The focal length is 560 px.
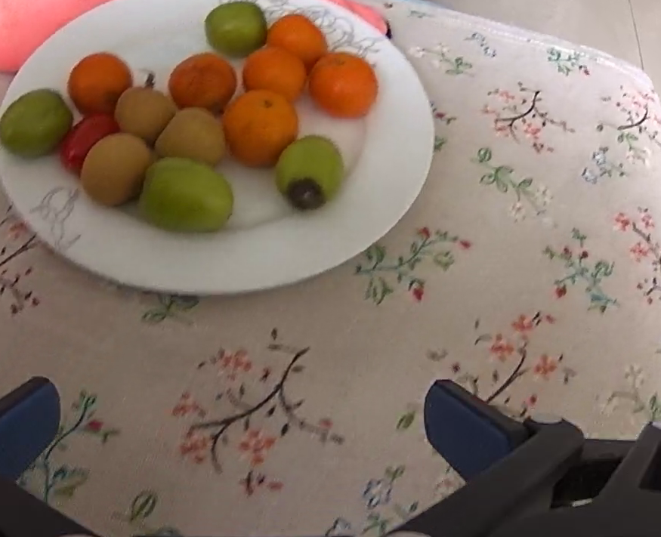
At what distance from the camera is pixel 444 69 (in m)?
0.32

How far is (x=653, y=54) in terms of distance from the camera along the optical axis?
40.28 inches

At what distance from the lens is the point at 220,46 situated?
10.49 inches

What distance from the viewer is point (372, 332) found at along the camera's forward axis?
21.3 centimetres

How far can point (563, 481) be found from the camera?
8.2 centimetres

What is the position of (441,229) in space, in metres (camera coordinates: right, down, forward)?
(0.049, -0.017, 0.246)

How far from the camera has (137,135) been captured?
0.734 ft

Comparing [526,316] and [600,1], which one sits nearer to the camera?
[526,316]

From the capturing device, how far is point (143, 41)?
0.28 m

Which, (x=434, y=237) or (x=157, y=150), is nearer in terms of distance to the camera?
(x=157, y=150)

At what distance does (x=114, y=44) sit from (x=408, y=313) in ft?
0.68

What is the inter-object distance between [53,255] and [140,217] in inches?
1.56

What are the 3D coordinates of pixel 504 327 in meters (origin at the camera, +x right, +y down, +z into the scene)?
(0.072, 0.024, 0.223)

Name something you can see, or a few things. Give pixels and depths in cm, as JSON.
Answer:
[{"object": "plate", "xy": [399, 166], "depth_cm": 24.4}, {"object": "soft cushion", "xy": [10, 11], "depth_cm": 26.9}]

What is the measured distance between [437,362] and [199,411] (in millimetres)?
89

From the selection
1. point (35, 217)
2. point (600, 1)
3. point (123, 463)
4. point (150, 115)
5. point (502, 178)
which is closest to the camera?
point (123, 463)

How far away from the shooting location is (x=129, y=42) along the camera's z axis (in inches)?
10.72

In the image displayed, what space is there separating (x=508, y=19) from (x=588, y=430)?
3.253 feet
